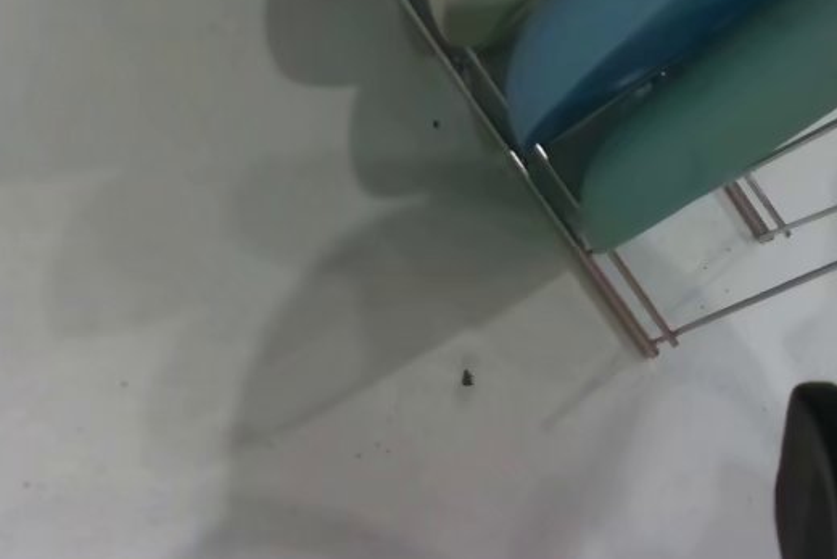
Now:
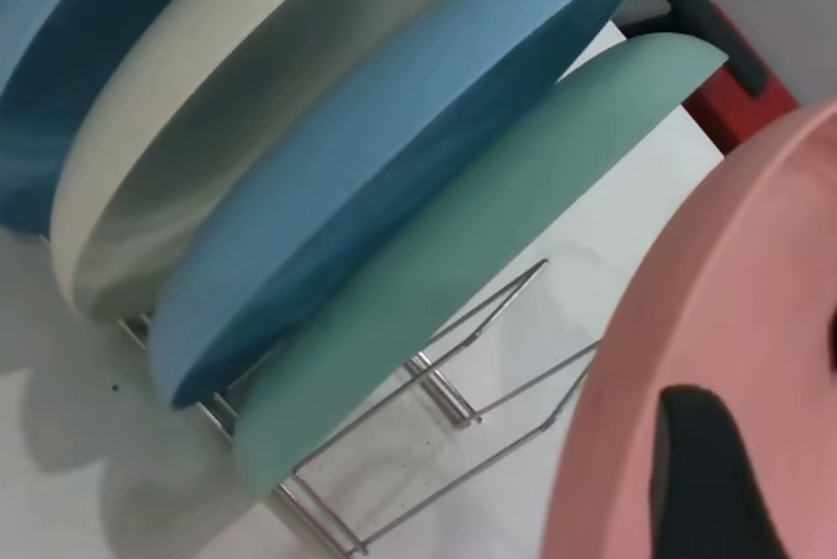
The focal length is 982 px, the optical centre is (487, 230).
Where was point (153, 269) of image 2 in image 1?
[485, 3]
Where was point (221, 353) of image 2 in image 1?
[606, 69]
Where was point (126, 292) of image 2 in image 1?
[465, 17]
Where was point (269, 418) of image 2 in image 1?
[660, 146]
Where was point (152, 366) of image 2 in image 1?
[520, 79]
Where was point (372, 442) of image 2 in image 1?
[675, 236]
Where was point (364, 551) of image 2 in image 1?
[673, 342]
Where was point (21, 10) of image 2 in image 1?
out of view
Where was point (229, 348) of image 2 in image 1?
[612, 67]
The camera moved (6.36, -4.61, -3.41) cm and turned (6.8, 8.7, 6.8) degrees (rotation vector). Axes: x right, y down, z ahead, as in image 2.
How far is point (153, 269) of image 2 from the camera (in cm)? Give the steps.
In image 1: (485, 3)
Lens distortion: small
Without the rotation = (485, 3) rotated by (-6.8, -8.7, -6.8) degrees = (316, 131)
Parallax in x = 316 - 153 = 163 px
Pixels from centre = 316 - 487 = -171 px
Depth = (focal length · move right - pixels from centre · move ahead) / parallax = (982 · 6.36 - (-171) · (-3.41)) / 163 = (6245.52 - 583.11) / 163 = 5662.41 / 163 = 34.7 cm
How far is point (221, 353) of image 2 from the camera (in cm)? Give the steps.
In image 1: (606, 69)
Lens distortion: small
Without the rotation = (606, 69) rotated by (-6.8, -8.7, -6.8) degrees = (443, 184)
Parallax in x = 443 - 221 = 222 px
Pixels from centre = 443 - 487 = -44 px
Depth = (focal length · move right - pixels from centre · move ahead) / parallax = (982 · 6.36 - (-44) · (-3.41)) / 222 = (6245.52 - 150.04) / 222 = 6095.48 / 222 = 27.5 cm
